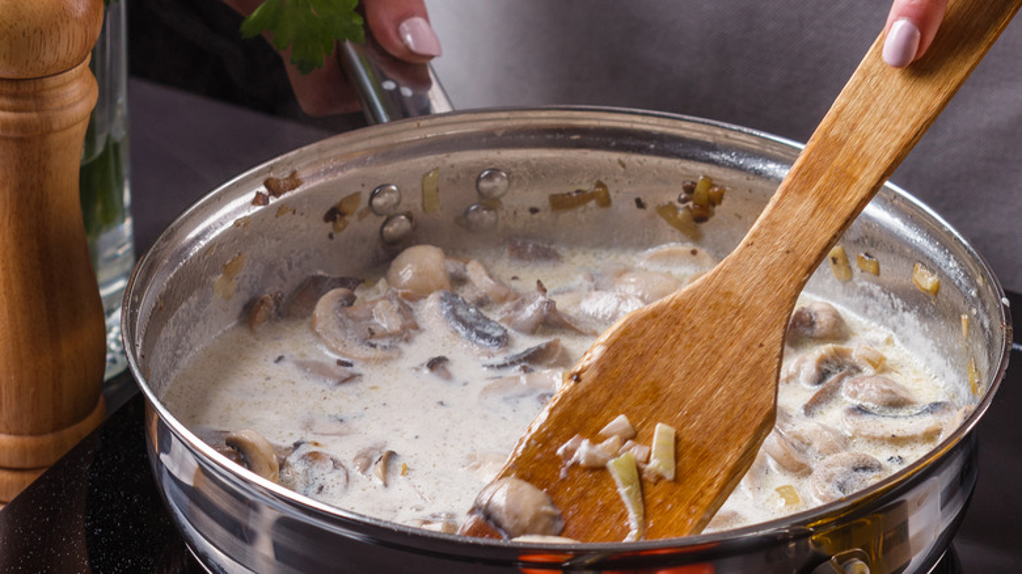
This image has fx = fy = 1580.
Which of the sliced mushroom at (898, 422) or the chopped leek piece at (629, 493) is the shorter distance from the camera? the chopped leek piece
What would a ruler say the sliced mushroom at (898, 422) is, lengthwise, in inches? 1.3in
